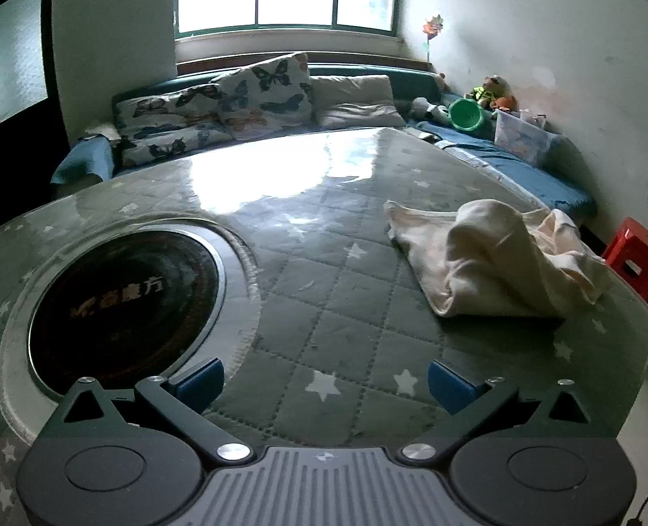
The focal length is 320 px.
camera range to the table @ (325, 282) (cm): 28.8
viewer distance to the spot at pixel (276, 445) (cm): 17.5
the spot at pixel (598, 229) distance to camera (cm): 140.6
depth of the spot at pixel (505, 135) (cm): 166.2
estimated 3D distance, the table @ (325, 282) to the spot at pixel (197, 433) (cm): 23.0
